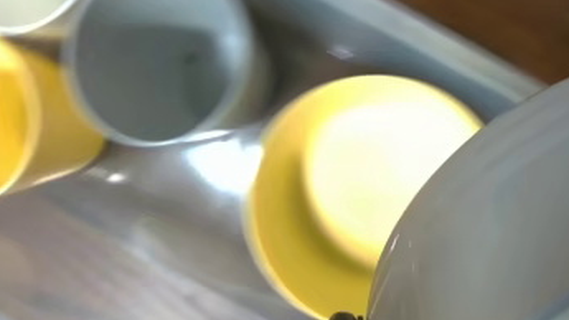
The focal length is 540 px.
- The surface at x=241, y=167 — depth? Use cm. A rough figure will do.
= 31
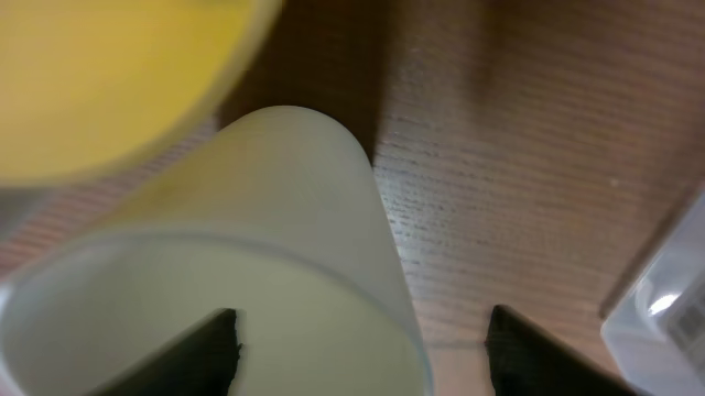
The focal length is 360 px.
- The surface at x=647, y=157 — depth? Use cm. A rough figure will do.
= 13
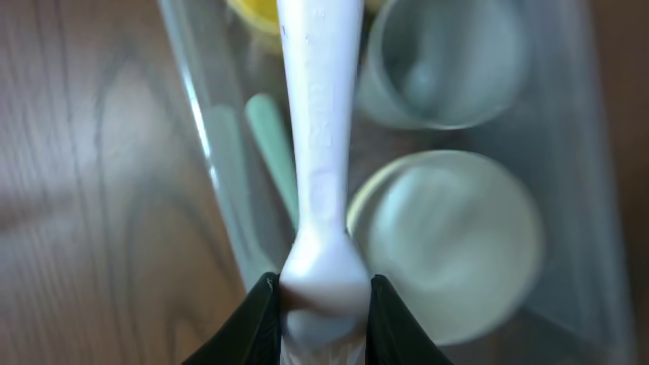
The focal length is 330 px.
- The surface at x=546, y=125 — depth? Use cm. A rough figure will do.
= 26
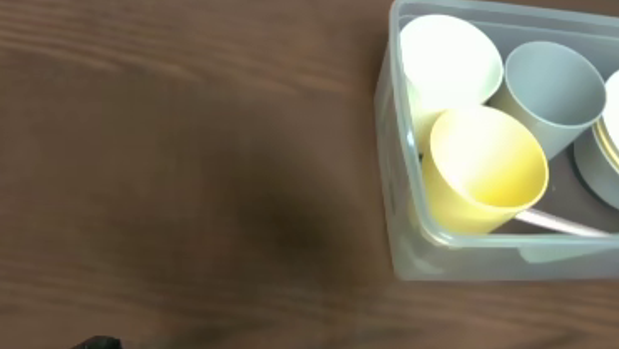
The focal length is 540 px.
- The surface at x=24, y=121 — depth? Use cm. A rough figure will do.
= 39
